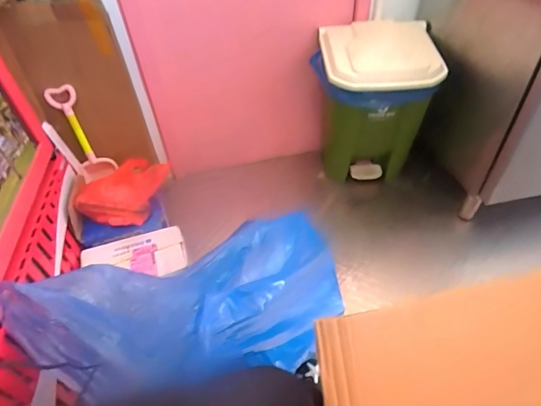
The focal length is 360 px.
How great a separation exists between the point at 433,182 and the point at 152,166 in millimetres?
1171

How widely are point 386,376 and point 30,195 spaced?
36.46 inches

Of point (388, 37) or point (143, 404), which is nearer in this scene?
point (143, 404)

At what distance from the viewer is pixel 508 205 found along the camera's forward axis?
4.446 ft

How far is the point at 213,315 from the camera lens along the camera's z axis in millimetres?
530

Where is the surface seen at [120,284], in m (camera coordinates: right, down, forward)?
(-0.341, 0.185, 0.817)

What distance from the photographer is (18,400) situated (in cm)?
73.5

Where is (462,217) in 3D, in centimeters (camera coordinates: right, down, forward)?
(73.2, 5.6, 137.6)

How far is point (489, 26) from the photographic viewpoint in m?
1.132

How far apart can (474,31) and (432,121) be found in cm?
38.9

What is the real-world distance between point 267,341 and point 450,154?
123.1 centimetres

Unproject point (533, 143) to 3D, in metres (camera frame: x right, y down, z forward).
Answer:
(0.768, -0.173, 1.053)

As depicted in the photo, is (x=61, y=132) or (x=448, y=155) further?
(x=448, y=155)

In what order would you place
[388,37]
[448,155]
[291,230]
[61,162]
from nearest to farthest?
[291,230], [61,162], [388,37], [448,155]

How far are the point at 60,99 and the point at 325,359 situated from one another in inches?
47.06

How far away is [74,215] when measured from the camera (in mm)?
1080

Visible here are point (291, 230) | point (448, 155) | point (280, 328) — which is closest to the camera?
point (280, 328)

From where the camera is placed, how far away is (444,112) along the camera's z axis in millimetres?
1454

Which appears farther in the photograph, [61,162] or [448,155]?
[448,155]

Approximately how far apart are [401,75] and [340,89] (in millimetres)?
189

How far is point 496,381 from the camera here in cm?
45.1

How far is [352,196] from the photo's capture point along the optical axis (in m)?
1.511

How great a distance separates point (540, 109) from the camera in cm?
96.9
